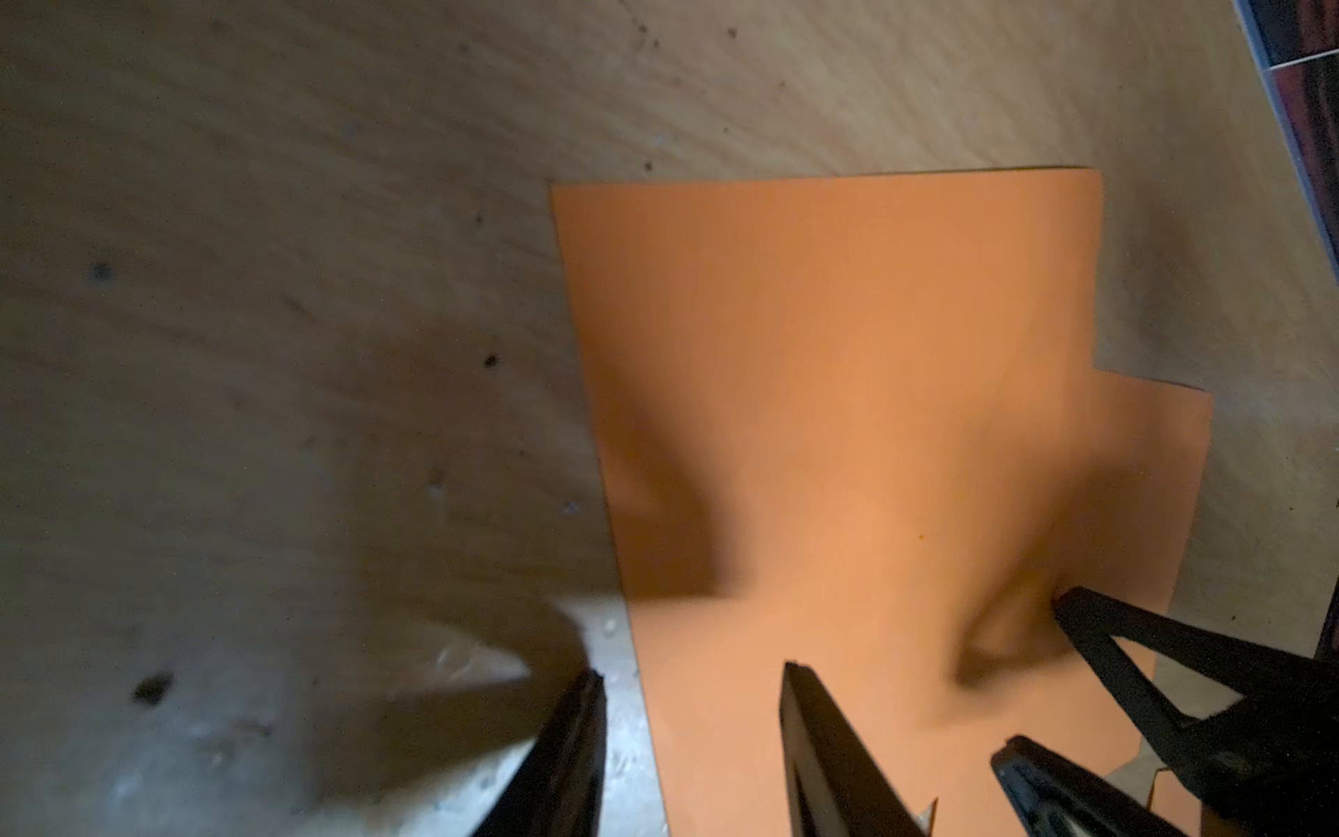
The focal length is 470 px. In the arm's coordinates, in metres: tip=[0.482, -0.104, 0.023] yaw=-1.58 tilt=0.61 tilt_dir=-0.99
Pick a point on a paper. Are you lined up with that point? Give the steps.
Paper: at (876, 457)
Where the gripper would land if it went straight down: (662, 659)
Error right in the picture ≈ 0.064 m
Error up in the picture ≈ 0.037 m
Picture right, in the arm's axes = (cos(yaw), sin(yaw)) = (cos(-1.58), sin(-1.58)) = (-0.009, -1.000)
Picture up, in the arm's axes = (-sin(yaw), cos(yaw)) = (1.000, -0.009)
Move = error right × picture right + error up × picture up = 0.064 × (-0.009, -1.000) + 0.037 × (1.000, -0.009) = (0.036, -0.064) m
Target = tip + move = (0.482, -0.104) + (0.036, -0.064) = (0.518, -0.168) m
Distance to move = √(0.036² + (-0.064)²) = 0.073 m
Lined up (within 0.02 m)? 0.073 ≥ 0.02, so no
